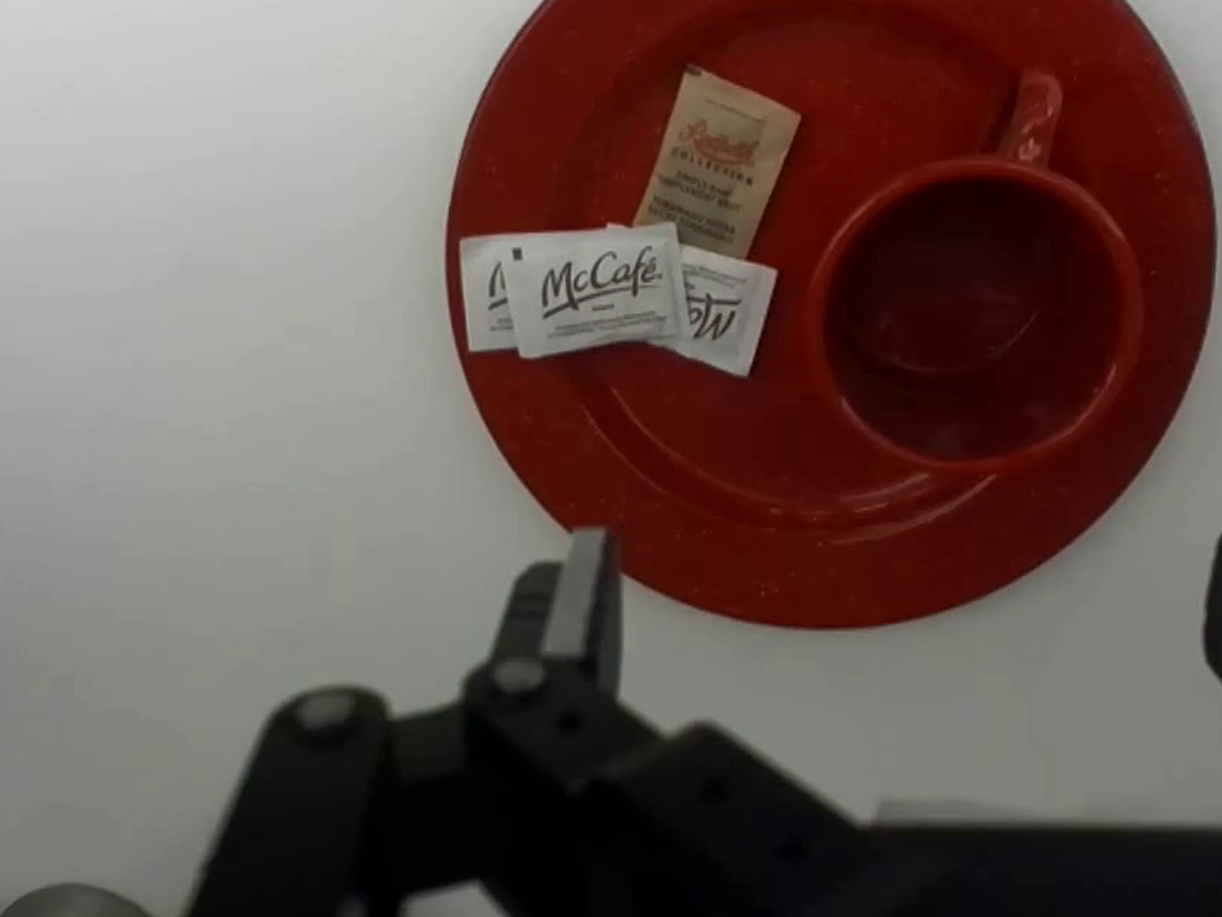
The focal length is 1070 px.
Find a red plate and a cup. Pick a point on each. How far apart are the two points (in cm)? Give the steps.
Red plate: at (877, 22), depth ≈ 34.9 cm
Cup: at (975, 281), depth ≈ 37.4 cm
Gap in the image plane ≈ 8.9 cm
Depth gap = 37.4 - 34.9 = 2.5 cm
Straight-line distance = √(gap in the image plane² + depth gap²) = √(8.9² + 2.5²) = 9.2 cm
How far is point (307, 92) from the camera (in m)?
0.390
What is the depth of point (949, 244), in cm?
37.1
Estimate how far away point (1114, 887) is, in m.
0.089
